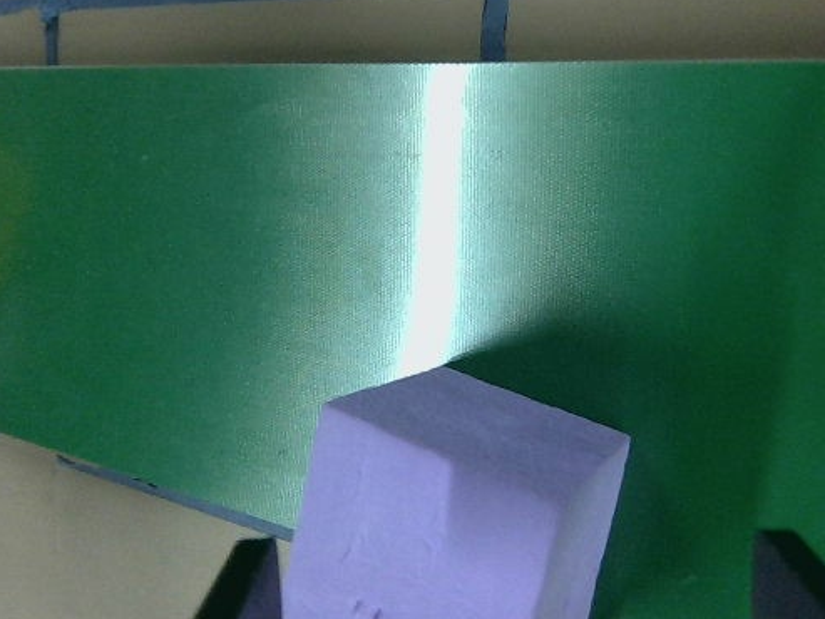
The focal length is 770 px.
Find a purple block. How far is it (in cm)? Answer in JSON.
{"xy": [452, 531], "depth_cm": 15.6}
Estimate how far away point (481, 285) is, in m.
0.215
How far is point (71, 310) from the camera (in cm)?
29.5
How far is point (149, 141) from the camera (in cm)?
26.6
